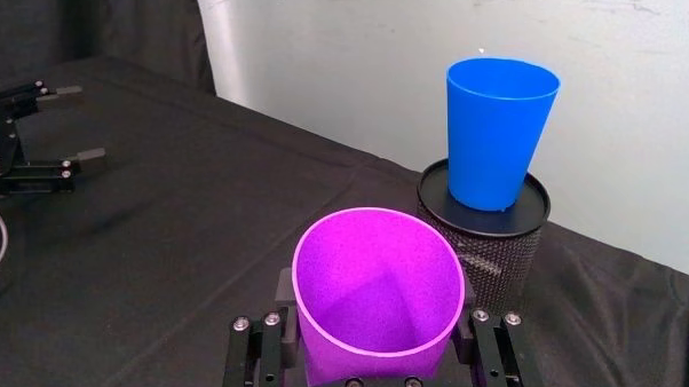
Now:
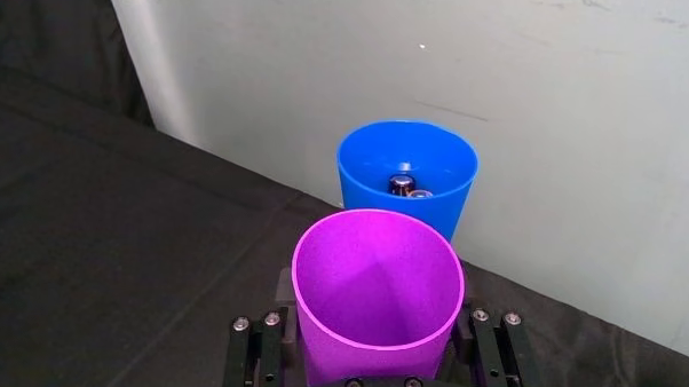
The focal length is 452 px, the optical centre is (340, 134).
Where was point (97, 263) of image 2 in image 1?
[211, 199]
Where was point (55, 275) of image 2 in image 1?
[178, 204]
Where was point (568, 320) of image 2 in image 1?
[624, 260]
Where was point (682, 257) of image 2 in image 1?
out of view
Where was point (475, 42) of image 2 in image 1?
[531, 46]
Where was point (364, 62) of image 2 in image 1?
[426, 65]
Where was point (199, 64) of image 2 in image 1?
[269, 70]
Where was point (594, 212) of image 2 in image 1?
[644, 210]
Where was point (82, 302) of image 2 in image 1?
[203, 224]
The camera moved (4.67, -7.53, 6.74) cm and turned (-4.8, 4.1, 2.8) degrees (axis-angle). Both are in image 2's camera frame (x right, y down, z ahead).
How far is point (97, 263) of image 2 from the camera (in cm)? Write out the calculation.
Match in image 1: (211, 199)
Lens distortion: small
Corrected for the turn = (211, 199) rotated by (4.8, -4.1, -2.8) degrees = (179, 169)
Shift in y = 169 - 263 = -94 px
Pixels from centre = 169 - 134 = 35 px
Depth = (focal length * move down - pixels from centre * move ahead) / shift = (452 * (-7.53) - 35 * 6.74) / (-94) = (-3403.56 - 235.9) / (-94) = -3639.46 / (-94) = 38.7 cm
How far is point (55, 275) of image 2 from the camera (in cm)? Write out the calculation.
Match in image 1: (178, 204)
Lens distortion: small
Corrected for the turn = (178, 204) rotated by (4.8, -4.1, -2.8) degrees = (145, 176)
Shift in y = 176 - 275 = -99 px
Pixels from centre = 176 - 134 = 42 px
Depth = (focal length * move down - pixels from centre * move ahead) / shift = (452 * (-7.53) - 42 * 6.74) / (-99) = (-3403.56 - 283.08) / (-99) = -3686.64 / (-99) = 37.2 cm
